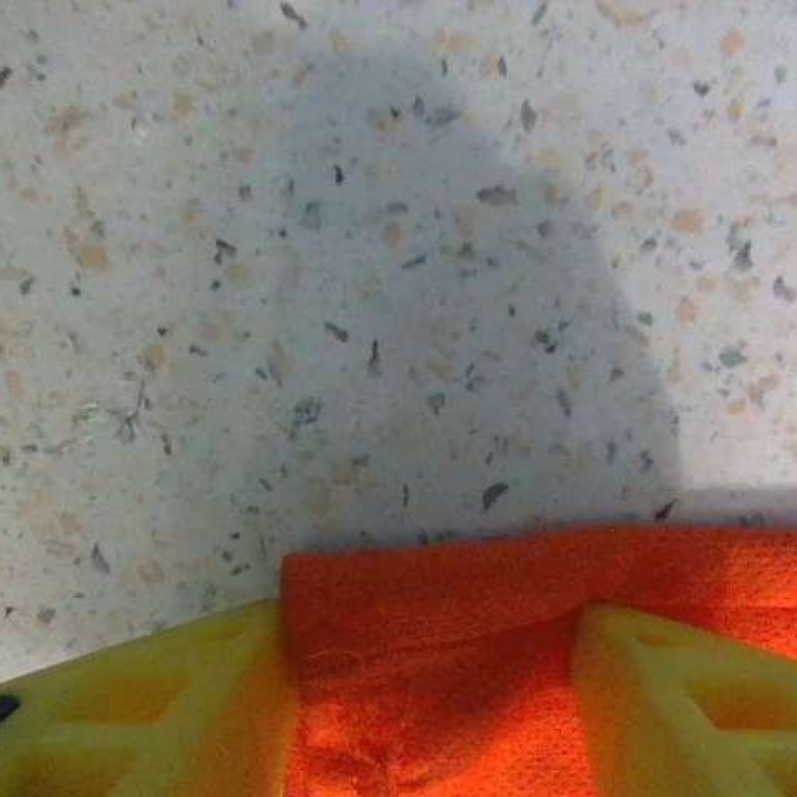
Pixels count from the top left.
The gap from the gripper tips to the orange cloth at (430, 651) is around 4 mm.
